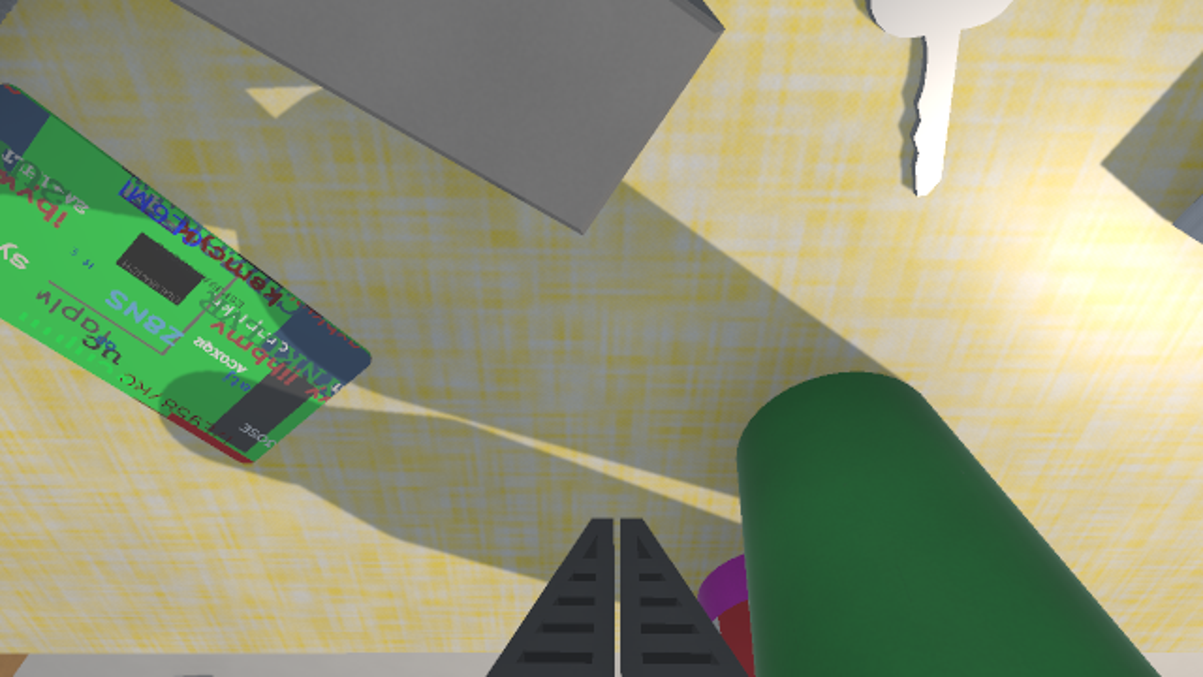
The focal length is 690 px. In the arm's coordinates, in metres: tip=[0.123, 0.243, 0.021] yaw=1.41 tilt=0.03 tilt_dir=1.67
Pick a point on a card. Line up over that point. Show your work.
Card: at (153, 294)
Where the gripper would land: (609, 342)
Error right in the picture ≈ -0.101 m
Error up in the picture ≈ 0.016 m
Picture right, in the arm's axes = (cos(yaw), sin(yaw)) = (cos(1.41), sin(1.41)) = (0.160, 0.987)
Picture up, in the arm's axes = (-sin(yaw), cos(yaw)) = (-0.987, 0.160)
Move = error right × picture right + error up × picture up = -0.101 × (0.160, 0.987) + 0.016 × (-0.987, 0.160) = (-0.032, -0.097) m
Target = tip + move = (0.123, 0.243) + (-0.032, -0.097) = (0.091, 0.146) m
Length of the move = √((-0.032)² + (-0.097)²) = 0.102 m
Lined up before moving (within 0.02 m)? 0.102 ≥ 0.02, so no
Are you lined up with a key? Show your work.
Key: at (935, 68)
Where the gripper would land: (609, 342)
Error right in the picture ≈ 0.060 m
Error up in the picture ≈ 0.061 m
Picture right, in the arm's axes = (cos(yaw), sin(yaw)) = (cos(1.41), sin(1.41)) = (0.160, 0.987)
Picture up, in the arm's axes = (-sin(yaw), cos(yaw)) = (-0.987, 0.160)
Move = error right × picture right + error up × picture up = 0.060 × (0.160, 0.987) + 0.061 × (-0.987, 0.160) = (-0.051, 0.069) m
Target = tip + move = (0.123, 0.243) + (-0.051, 0.069) = (0.072, 0.312) m
Length of the move = √((-0.051)² + 0.069²) = 0.086 m
Lined up (within 0.02 m)? 0.086 ≥ 0.02, so no
